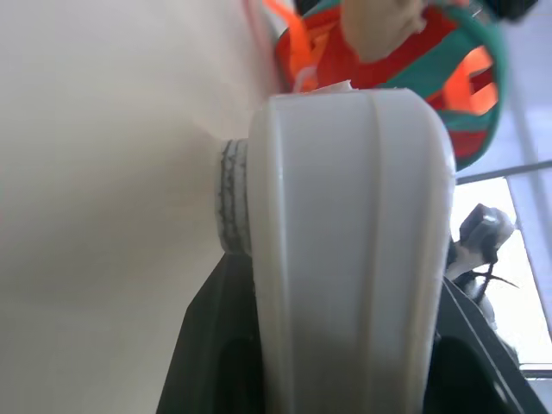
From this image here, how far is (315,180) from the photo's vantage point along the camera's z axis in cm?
5.8

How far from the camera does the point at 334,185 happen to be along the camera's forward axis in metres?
0.06

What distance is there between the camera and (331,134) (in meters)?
0.06

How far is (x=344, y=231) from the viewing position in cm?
5.9

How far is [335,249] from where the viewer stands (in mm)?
59

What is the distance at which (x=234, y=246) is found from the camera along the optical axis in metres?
0.07

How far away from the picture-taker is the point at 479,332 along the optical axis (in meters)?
0.07

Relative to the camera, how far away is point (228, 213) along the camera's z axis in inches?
2.53
